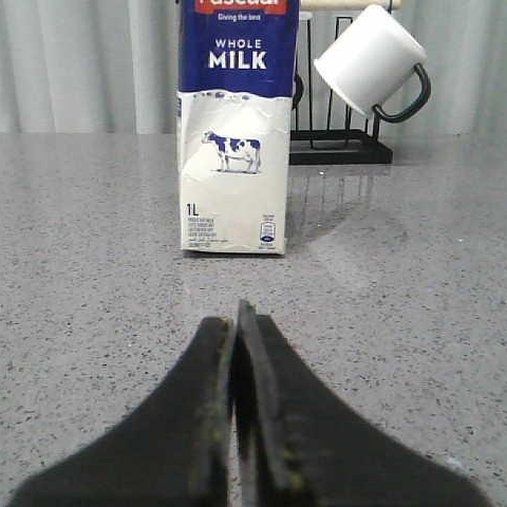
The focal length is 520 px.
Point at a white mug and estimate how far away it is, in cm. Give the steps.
Location: (375, 55)
Endpoints: (342, 34), (419, 108)
Span in pixels = sqrt((419 - 342)**2 + (108 - 34)**2) = 107 px
Physical span ~ 11.1 cm
Distance from the camera = focal length * physical span / span in pixels = 520 * 11.1 / 107 = 53.9 cm
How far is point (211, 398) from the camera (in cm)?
8.0
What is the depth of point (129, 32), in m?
0.71
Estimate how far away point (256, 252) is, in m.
0.37
